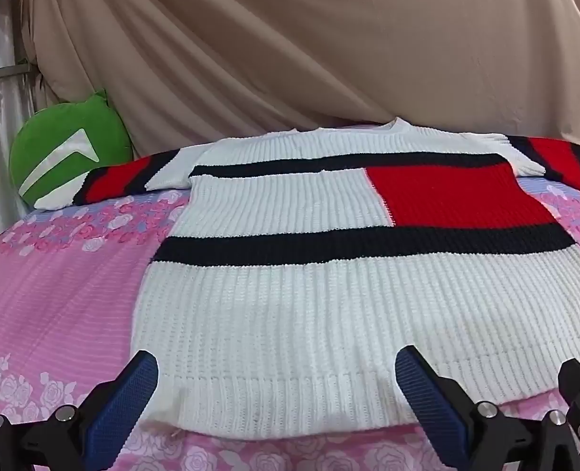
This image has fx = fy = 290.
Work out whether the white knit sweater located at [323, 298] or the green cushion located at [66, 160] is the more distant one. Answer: The green cushion.
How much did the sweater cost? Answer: Can't tell from the photo
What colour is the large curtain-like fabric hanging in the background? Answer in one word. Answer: Beige
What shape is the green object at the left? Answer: Roughly round
